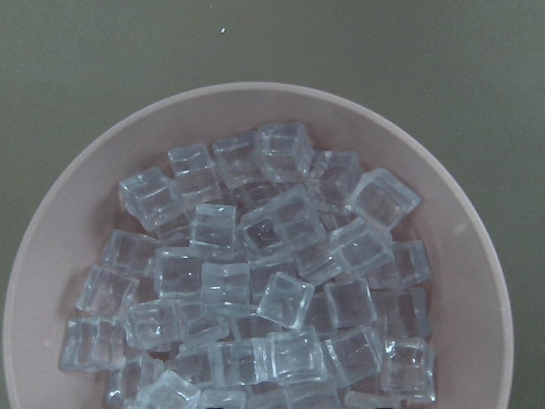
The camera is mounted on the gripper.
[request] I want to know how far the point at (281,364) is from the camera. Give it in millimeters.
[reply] 190 mm
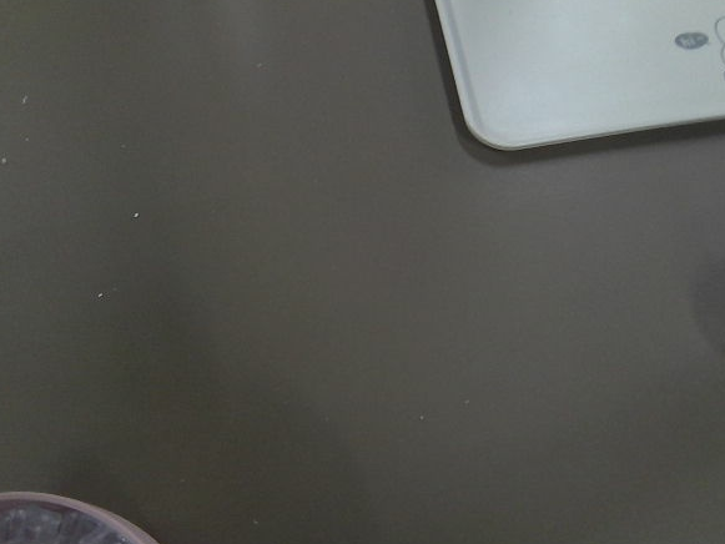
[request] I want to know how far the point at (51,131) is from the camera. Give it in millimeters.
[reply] 458 mm
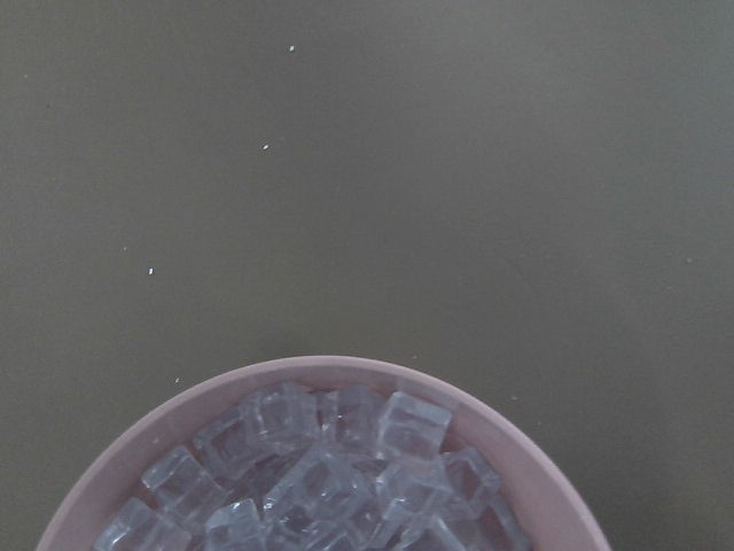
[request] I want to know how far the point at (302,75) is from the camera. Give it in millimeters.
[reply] 313 mm
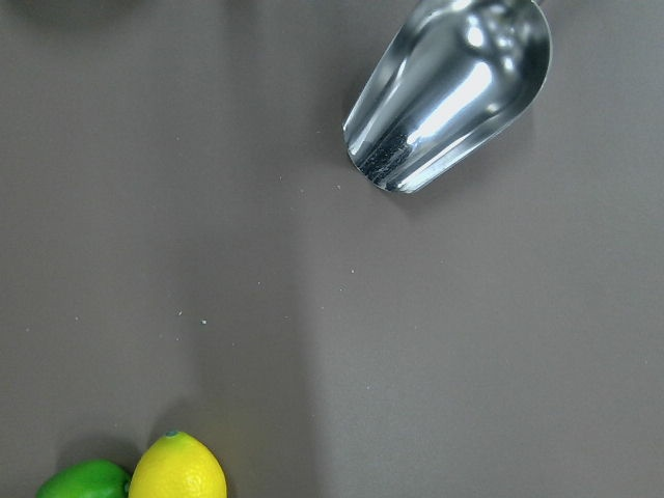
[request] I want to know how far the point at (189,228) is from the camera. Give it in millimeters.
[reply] 363 mm
